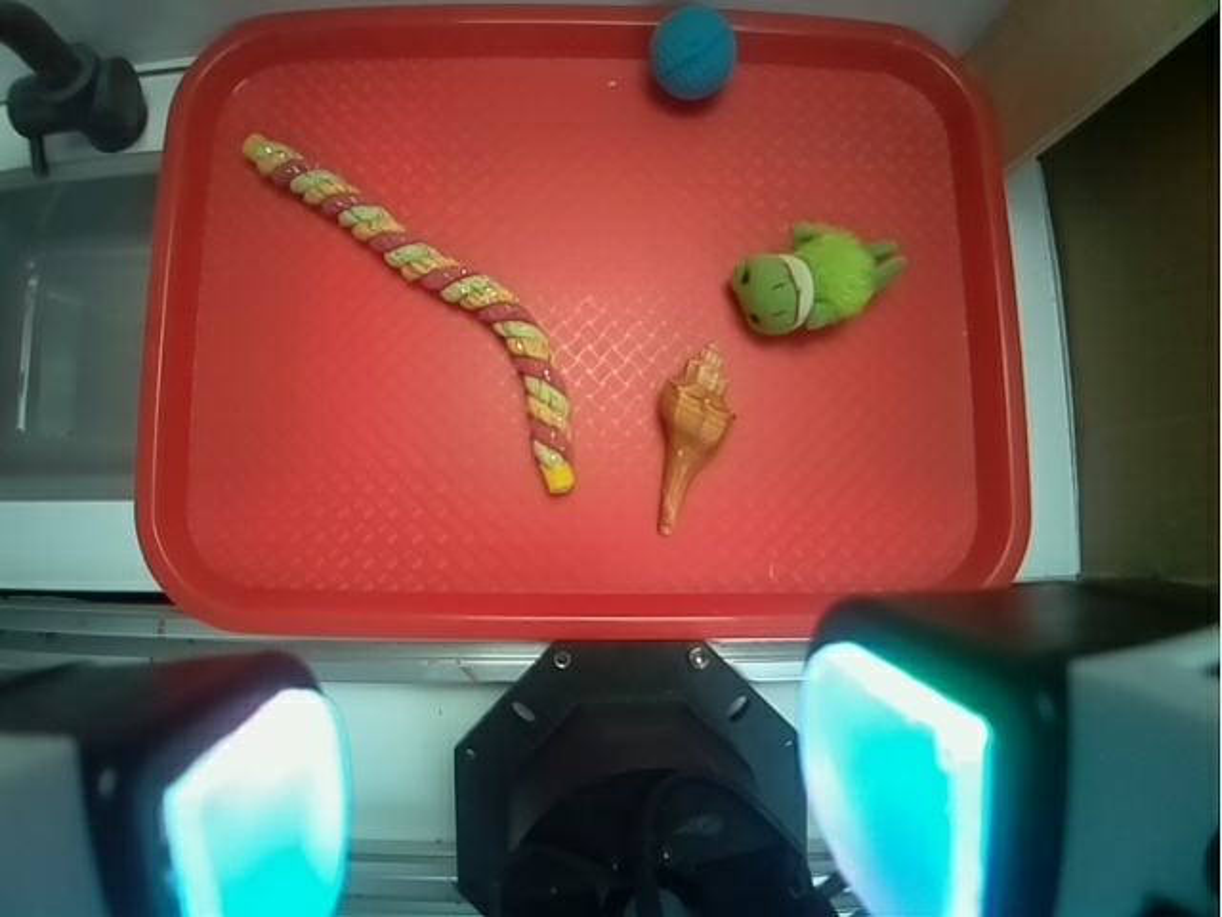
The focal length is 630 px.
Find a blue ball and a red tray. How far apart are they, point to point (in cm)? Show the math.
Blue ball: at (692, 50), depth ≈ 27.7 cm
Red tray: at (384, 537), depth ≈ 28.7 cm
Difference in the image plane ≈ 26.2 cm
Depth difference = 28.7 − 27.7 = 1.0 cm
Total distance = √(difference in the image plane² + depth difference²) = √(26.2² + 1.0²) = 26.2 cm
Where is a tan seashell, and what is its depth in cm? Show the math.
Location: (692, 432)
Edges: (665, 441), (724, 441)
Span in pixels = 724 − 665 = 59 px
Real span ≈ 2.6 cm
Distance from the camera = focal length × real span / span in pixels = 630 × 2.6 / 59 = 27.8 cm
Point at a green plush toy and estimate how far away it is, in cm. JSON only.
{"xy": [812, 281], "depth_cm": 25.9}
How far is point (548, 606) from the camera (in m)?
0.28
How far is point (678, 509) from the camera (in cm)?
29.1
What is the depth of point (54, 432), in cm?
29.4
